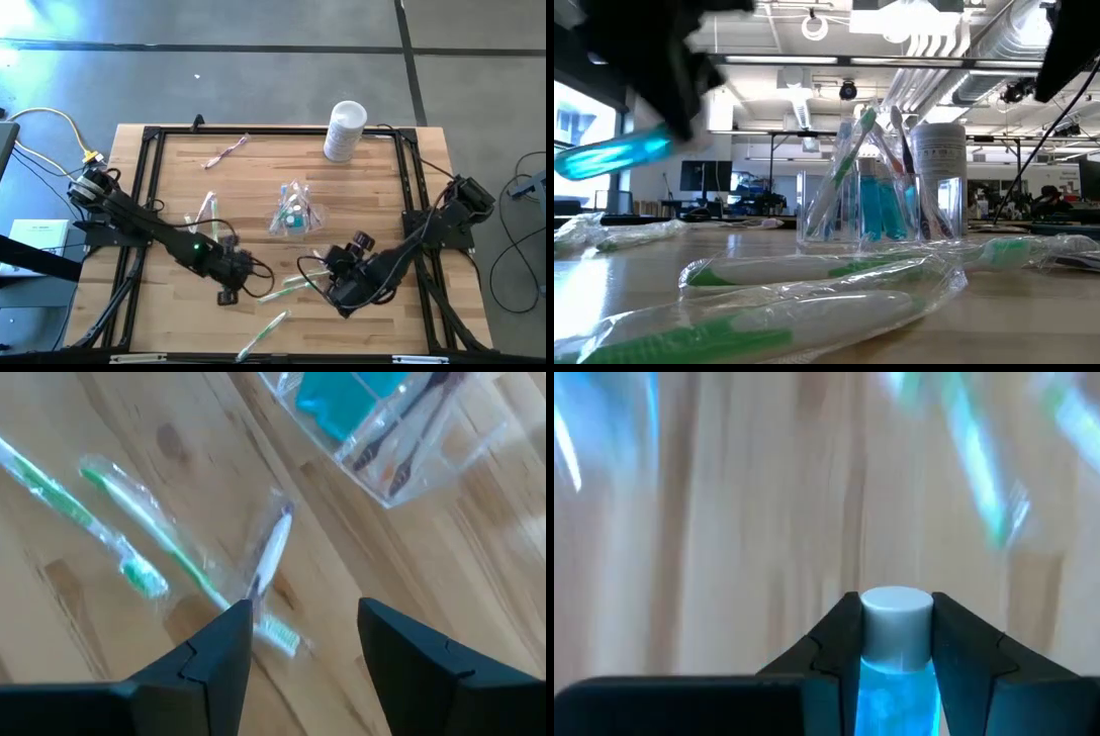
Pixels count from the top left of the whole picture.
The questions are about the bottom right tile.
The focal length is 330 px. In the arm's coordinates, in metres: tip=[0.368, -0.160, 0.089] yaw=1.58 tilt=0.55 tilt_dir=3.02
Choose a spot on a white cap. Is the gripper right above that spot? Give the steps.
White cap: at (897, 612)
Where the gripper would land: (893, 613)
Gap right in the picture ≈ -0.003 m
Gap up in the picture ≈ 0.000 m
Picture right, in the arm's axes = (cos(yaw), sin(yaw)) = (cos(1.58), sin(1.58)) = (-0.009, 1.000)
Picture up, in the arm's axes = (-sin(yaw), cos(yaw)) = (-1.000, -0.009)
Move = gap right × picture right + gap up × picture up = -0.003 × (-0.009, 1.000) + 0.000 × (-1.000, -0.009) = (0.000, -0.003) m
Target = tip + move = (0.368, -0.160) + (0.000, -0.003) = (0.368, -0.163) m
Length of the move = √(0.000² + (-0.003)²) = 0.003 m
Lined up (within 0.02 m)? 0.003 < 0.02, so yes
